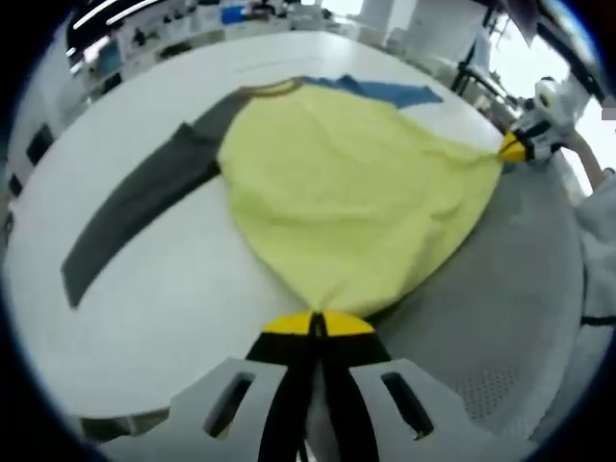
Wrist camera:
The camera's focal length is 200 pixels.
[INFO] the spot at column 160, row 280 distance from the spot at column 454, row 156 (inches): 17.6
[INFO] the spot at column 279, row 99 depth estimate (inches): 12.3
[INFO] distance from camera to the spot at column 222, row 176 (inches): 8.7
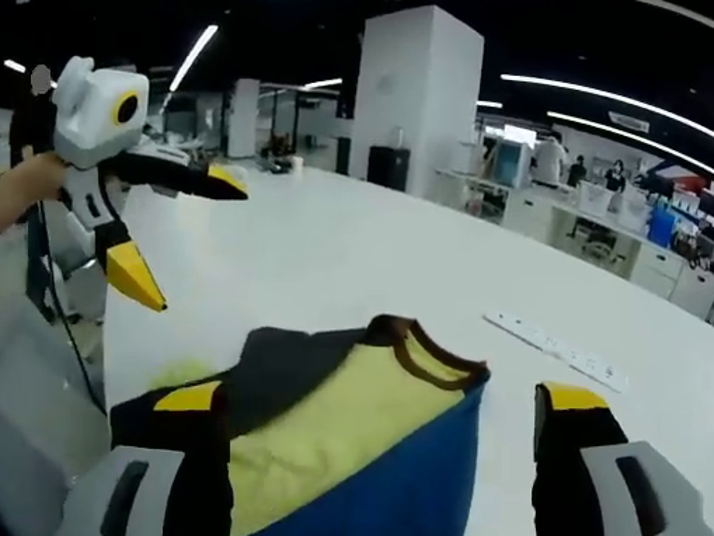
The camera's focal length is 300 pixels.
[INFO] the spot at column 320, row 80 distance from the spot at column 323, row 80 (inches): 2.5
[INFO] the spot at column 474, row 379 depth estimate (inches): 12.9
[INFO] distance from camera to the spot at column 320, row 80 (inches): 221.9
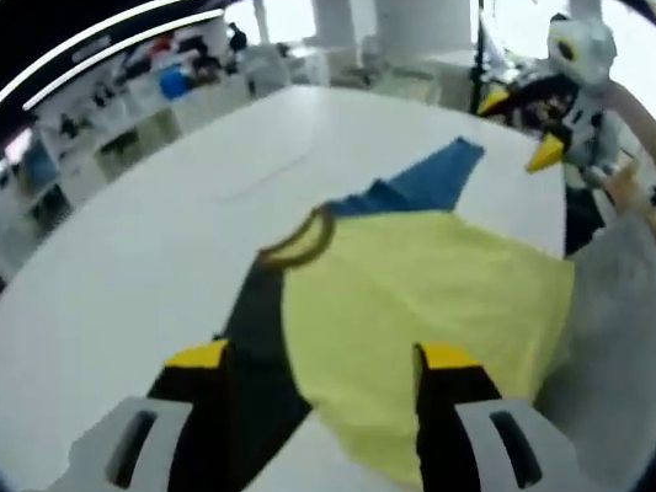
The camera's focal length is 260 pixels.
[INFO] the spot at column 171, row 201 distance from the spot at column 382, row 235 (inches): 18.7
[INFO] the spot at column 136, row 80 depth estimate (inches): 56.3
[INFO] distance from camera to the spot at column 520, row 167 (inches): 18.8
